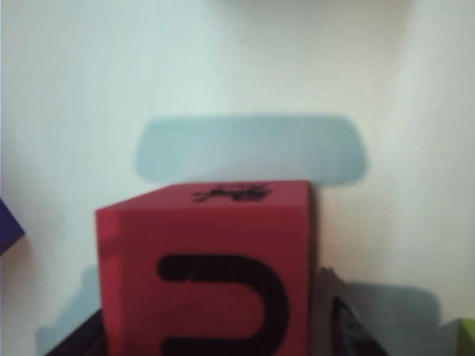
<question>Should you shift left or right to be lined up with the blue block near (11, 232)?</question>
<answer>left</answer>
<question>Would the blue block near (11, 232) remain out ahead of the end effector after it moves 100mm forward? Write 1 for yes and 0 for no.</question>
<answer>0</answer>
